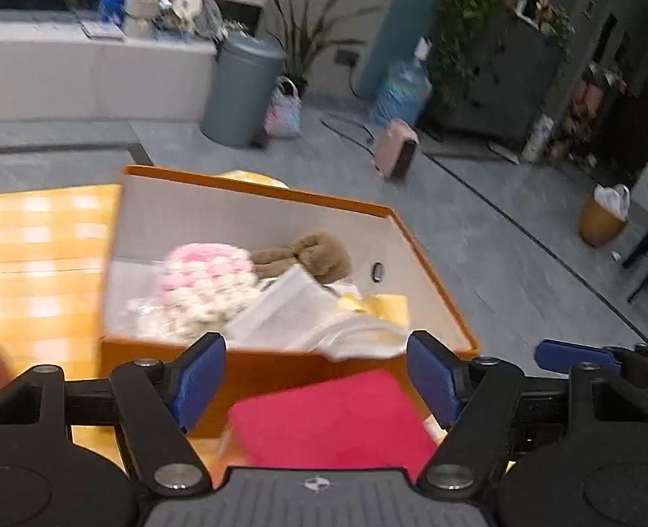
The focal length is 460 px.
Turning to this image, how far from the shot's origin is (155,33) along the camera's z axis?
1.555 meters

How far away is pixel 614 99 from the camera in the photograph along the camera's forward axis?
4581 millimetres

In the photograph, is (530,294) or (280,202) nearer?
(280,202)

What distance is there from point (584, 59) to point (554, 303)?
3.704 m

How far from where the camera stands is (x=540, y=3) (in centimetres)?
275.3

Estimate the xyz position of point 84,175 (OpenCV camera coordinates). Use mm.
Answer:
(-733, -260, 1264)

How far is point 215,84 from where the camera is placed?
164.3 centimetres

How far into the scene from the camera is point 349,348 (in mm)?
308

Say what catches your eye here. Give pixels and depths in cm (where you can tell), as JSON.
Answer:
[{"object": "brown plush toy", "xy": [308, 254]}, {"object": "orange box", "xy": [290, 363], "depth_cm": 30.0}, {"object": "folded pink-red towel", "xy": [333, 419], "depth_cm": 26.5}]

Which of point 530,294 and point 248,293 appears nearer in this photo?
point 248,293

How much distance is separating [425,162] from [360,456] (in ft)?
7.433

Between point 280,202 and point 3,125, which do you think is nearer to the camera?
point 280,202

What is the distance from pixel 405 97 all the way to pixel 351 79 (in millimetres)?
328

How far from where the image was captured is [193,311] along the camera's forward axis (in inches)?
13.95

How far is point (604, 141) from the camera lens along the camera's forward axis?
4.934 m

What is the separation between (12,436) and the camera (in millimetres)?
64

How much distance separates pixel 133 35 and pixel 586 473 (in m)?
1.861

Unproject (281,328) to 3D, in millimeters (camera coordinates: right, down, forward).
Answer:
(-33, 51, 362)
